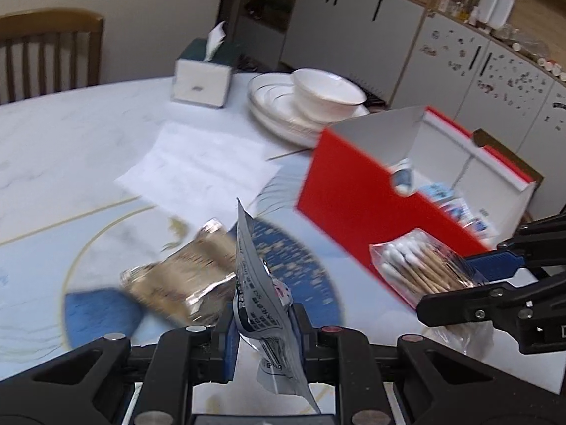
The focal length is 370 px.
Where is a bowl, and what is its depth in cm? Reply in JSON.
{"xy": [326, 98], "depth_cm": 48.4}
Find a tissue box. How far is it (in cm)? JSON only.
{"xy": [202, 83], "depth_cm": 54.8}
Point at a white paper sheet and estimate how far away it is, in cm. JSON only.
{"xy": [193, 172], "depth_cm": 42.9}
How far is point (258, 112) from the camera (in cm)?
52.0
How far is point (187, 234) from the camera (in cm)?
36.1
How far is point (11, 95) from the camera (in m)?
0.94
